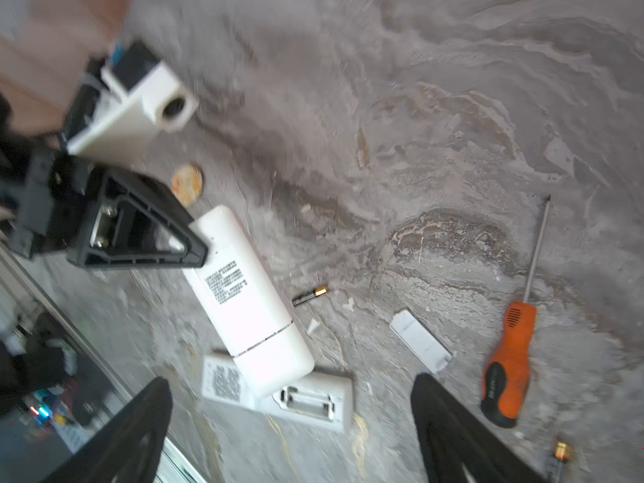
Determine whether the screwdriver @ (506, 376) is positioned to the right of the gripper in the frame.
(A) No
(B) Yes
B
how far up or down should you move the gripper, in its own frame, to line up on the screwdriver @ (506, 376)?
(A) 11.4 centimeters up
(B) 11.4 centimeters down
B
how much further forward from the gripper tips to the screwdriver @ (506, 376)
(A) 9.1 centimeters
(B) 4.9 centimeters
A
